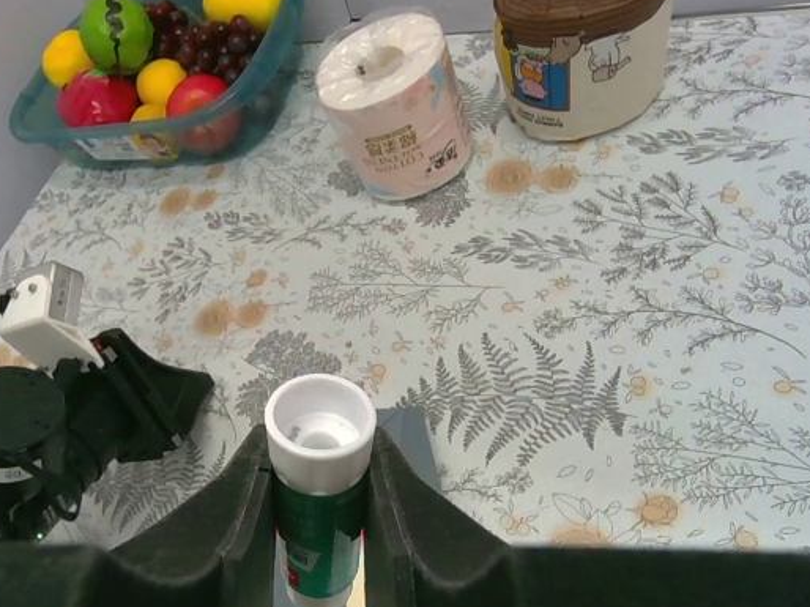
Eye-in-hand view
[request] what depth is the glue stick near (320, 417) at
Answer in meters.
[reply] 0.117 m.
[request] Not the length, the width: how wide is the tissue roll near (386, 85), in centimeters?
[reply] 10.1 cm.
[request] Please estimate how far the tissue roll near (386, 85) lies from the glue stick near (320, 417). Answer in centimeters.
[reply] 40.9 cm.
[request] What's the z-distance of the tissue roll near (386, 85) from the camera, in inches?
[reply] 18.2 in.
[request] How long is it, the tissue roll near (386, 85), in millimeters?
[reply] 145 mm.
